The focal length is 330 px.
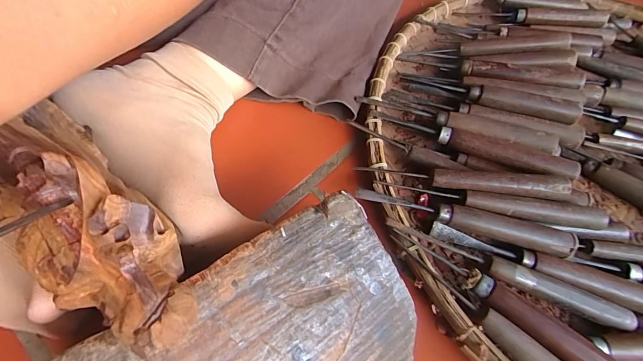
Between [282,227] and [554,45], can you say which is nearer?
[282,227]

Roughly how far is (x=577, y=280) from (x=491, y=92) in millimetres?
178

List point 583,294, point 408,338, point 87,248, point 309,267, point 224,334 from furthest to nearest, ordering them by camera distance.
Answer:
point 583,294
point 408,338
point 309,267
point 224,334
point 87,248

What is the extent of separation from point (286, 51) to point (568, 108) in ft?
0.910

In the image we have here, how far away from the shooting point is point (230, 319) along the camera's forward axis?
0.170 metres

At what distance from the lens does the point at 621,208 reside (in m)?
0.313

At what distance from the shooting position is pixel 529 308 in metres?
0.221

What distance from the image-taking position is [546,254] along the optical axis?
25.6cm

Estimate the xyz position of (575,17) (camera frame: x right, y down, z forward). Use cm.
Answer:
(32.0, -20.5, 41.6)

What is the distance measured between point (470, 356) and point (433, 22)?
37.6 centimetres

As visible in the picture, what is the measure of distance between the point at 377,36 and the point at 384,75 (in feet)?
0.220

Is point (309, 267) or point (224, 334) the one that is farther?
point (309, 267)

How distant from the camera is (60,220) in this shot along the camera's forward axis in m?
0.139

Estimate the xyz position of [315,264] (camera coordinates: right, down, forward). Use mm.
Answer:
(-3, 49, 191)

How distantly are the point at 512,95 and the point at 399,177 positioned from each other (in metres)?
0.140

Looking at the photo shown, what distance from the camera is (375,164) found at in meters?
0.288

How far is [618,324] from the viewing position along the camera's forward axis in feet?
0.783

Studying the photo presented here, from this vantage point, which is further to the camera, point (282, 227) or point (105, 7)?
point (282, 227)

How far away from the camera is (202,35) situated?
285 mm

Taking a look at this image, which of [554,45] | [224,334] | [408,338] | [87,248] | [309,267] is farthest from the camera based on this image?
[554,45]

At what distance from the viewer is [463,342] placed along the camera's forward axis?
22.2 centimetres

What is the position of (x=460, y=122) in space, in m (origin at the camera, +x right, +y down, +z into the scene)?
(0.128, -0.054, 0.302)

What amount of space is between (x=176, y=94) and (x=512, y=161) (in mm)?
286
